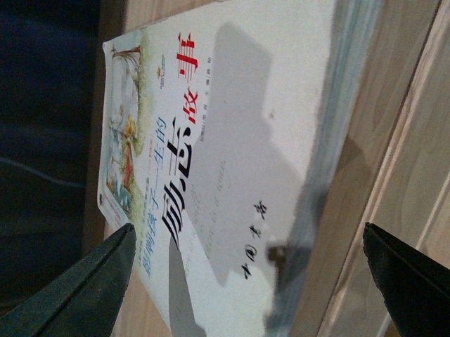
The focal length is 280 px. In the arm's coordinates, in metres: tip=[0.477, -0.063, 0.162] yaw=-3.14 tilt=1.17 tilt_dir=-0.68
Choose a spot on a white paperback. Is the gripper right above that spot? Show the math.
White paperback: at (232, 176)
Going straight down, the gripper lands at: (247, 234)
Offset right in the image ≈ 0.008 m (as if seen from straight overhead; perspective puts the point's pixel left of the landing spot)
Offset up in the image ≈ 0.020 m
Image right, in the arm's axes = (cos(yaw), sin(yaw)) = (cos(-3.14), sin(-3.14)) = (-1.000, -0.002)
Image up, in the arm's axes = (-sin(yaw), cos(yaw)) = (0.002, -1.000)
Move = offset right × image right + offset up × image up = 0.008 × (-1.000, -0.002) + 0.020 × (0.002, -1.000) = (-0.008, -0.020) m
Target = tip + move = (0.477, -0.063) + (-0.008, -0.020) = (0.469, -0.083) m
Length of the move = √((-0.008)² + (-0.020)²) = 0.022 m
Lined up (within 0.02 m)? 0.022 ≥ 0.02, so no
